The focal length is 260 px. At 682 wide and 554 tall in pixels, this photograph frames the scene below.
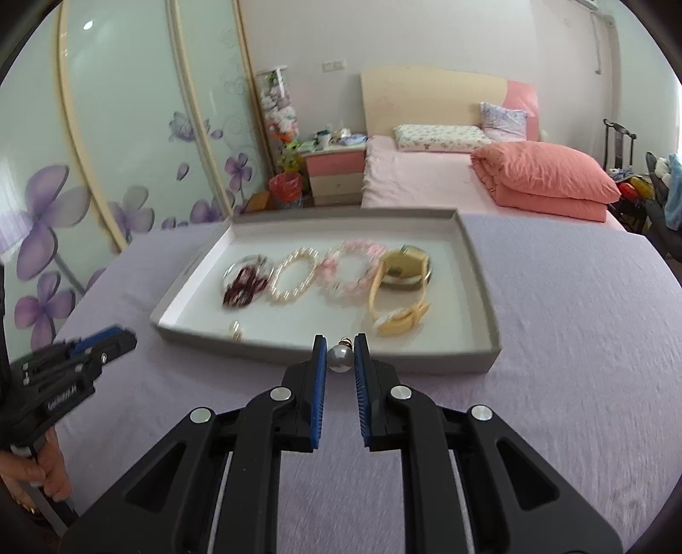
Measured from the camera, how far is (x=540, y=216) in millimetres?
847

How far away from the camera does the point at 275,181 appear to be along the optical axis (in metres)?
1.906

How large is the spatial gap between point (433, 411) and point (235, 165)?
6.299 feet

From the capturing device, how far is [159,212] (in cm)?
103.4

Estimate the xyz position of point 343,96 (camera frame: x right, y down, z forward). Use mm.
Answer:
(26, -1422, 1718)

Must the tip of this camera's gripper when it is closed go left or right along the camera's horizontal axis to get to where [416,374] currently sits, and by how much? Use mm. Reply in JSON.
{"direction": "right", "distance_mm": 57}

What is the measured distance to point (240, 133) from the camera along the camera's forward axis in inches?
64.66

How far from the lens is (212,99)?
1.263 metres

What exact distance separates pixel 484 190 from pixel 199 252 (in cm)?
119.3

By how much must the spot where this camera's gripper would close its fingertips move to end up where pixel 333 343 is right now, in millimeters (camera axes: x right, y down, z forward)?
(-7, 20, 92)

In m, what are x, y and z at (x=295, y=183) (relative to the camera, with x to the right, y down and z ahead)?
(-0.339, -0.699, 1.866)

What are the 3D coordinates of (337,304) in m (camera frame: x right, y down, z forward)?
(-0.003, 0.027, 0.254)

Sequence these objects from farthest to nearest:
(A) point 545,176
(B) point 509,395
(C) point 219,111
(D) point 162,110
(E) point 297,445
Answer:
(C) point 219,111, (D) point 162,110, (A) point 545,176, (B) point 509,395, (E) point 297,445

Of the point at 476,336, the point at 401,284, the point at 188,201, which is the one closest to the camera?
the point at 476,336

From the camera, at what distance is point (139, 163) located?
860 millimetres

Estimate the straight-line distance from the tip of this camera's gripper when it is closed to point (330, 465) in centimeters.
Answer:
9.2

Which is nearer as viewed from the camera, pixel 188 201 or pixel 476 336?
pixel 476 336

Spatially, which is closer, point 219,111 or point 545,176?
point 545,176

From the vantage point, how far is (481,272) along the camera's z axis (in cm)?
21.4

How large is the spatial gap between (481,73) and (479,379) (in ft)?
7.469

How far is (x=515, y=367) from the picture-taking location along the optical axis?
0.172 metres

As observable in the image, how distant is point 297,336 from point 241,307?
8.0 cm

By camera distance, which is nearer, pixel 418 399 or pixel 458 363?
pixel 418 399

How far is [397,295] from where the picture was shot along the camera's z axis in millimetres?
251

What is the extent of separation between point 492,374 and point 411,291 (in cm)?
11.3

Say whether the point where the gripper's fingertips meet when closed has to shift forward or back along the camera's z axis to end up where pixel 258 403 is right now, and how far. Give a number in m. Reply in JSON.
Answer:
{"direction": "back", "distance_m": 0.061}
